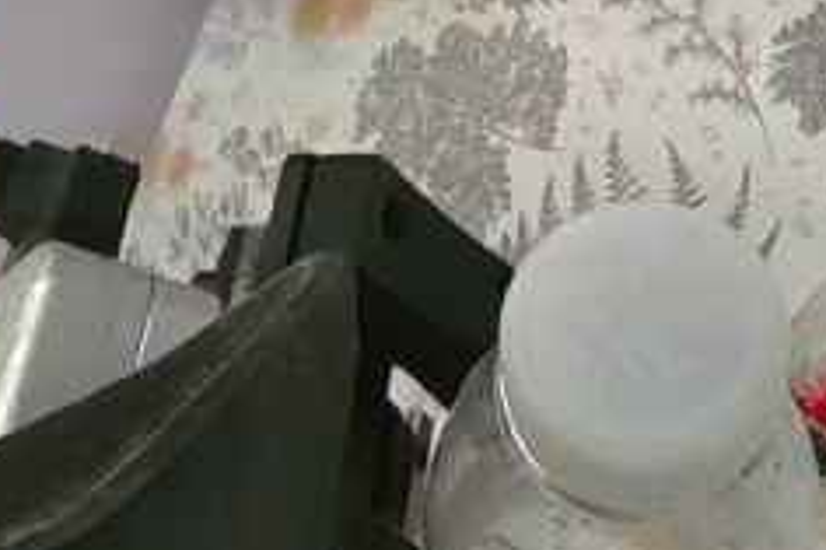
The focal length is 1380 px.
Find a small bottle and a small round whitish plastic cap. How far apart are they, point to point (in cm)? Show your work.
Small bottle: at (617, 509), depth ≈ 15.6 cm
Small round whitish plastic cap: at (642, 324), depth ≈ 15.0 cm
Difference in the image plane ≈ 2.2 cm
Depth difference = 15.6 − 15.0 = 0.6 cm
Distance = √(difference in the image plane² + depth difference²) = √(2.2² + 0.6²) = 2.3 cm
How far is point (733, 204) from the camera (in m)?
0.493
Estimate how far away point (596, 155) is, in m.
0.550
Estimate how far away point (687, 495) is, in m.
0.155
